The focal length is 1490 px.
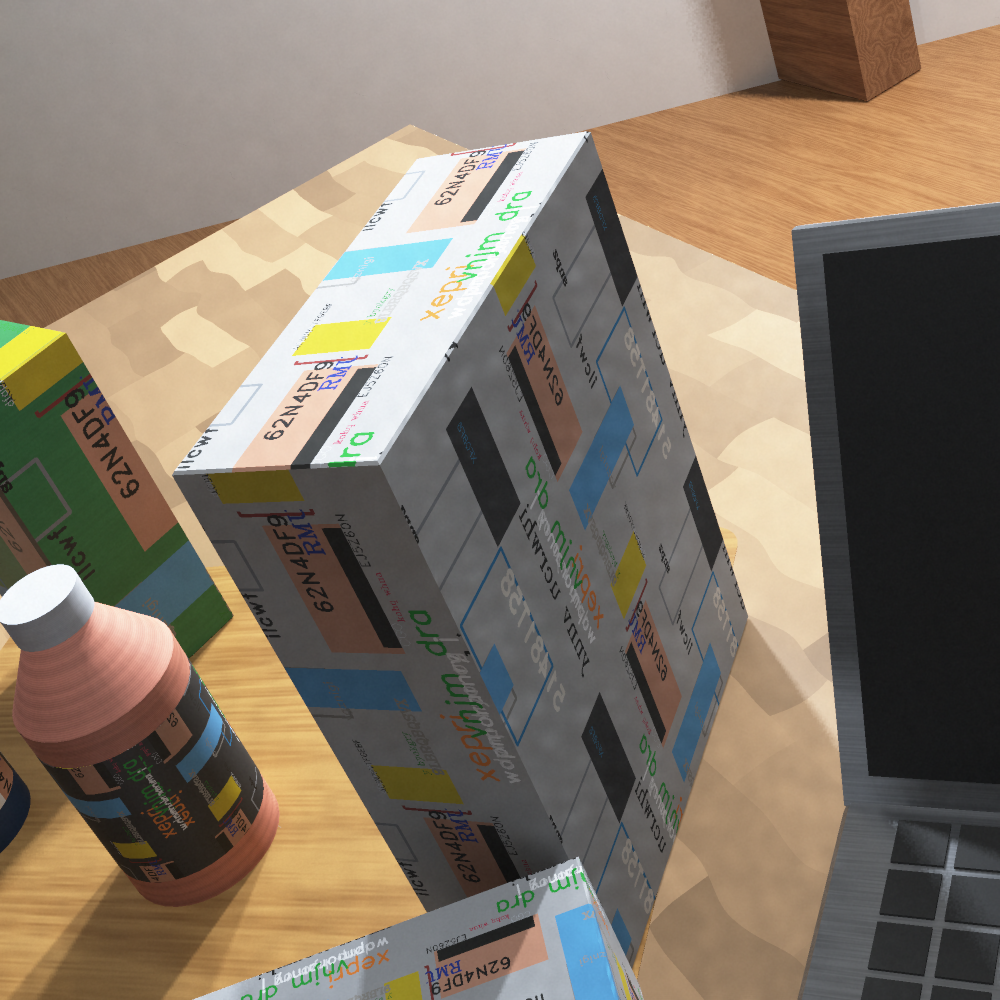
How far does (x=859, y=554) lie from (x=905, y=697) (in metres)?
0.047

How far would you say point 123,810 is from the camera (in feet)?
1.739

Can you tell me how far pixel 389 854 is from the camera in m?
0.547

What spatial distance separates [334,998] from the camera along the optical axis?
41.8 cm

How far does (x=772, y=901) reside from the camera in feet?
1.560

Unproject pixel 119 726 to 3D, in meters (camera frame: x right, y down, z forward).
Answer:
(-0.130, 0.078, 0.511)

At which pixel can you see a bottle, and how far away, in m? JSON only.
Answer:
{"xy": [135, 741], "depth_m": 0.516}

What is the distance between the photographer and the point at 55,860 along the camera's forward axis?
0.606m

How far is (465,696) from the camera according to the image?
40.0cm

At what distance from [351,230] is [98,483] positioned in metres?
0.421

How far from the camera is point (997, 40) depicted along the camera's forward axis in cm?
254.5

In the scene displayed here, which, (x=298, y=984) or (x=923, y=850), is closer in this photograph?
(x=298, y=984)

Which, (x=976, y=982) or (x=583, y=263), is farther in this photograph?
(x=583, y=263)

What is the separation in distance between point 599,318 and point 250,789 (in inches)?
9.05

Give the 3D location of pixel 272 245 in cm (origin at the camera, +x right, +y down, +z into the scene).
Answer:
(-15.8, -17.7, 103.5)

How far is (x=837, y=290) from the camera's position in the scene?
445 millimetres

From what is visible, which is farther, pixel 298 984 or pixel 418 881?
pixel 418 881

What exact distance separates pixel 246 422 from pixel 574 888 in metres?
0.160
